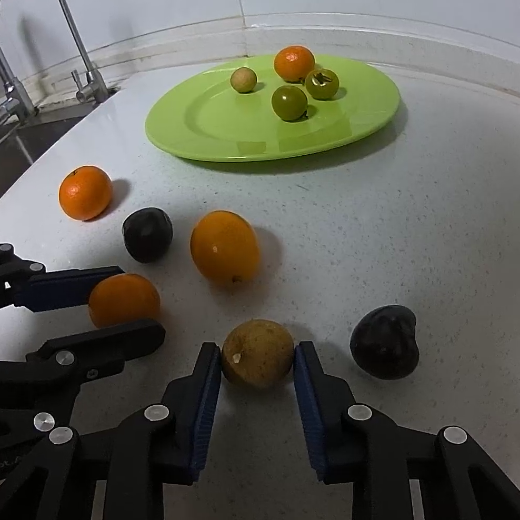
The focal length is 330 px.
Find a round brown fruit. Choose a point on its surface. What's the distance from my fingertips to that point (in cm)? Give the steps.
Where the fingertips would meet: at (259, 353), depth ≈ 12.9 cm
Round brown fruit: at (259, 347), depth ≈ 10.9 cm
Ahead = object depth − fingertip depth = 10.9 − 12.9 = -2.0 cm
Right of the fingertips ≈ 0.0 cm
Down from the fingertips ≈ -0.8 cm
Total distance = √(ahead² + right² + down²) = √((-2.0)² + 0.0² + (-0.8)²) = 2.2 cm
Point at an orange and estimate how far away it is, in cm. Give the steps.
Pixel: (224, 242)
Opposite edges: (191, 254), (256, 240)
Size in pixels = √((256 − 191)² + (254 − 240)²) = 66 px
Real size ≈ 3.0 cm
Distance from the camera = focal length × real size ÷ size in pixels = 330 × 3.0 ÷ 66 = 15.0 cm
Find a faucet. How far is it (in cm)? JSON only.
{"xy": [95, 90], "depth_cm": 39.4}
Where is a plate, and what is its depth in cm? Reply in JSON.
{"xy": [200, 121], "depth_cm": 25.9}
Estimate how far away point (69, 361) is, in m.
0.094
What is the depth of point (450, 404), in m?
0.105
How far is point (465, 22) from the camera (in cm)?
23.0
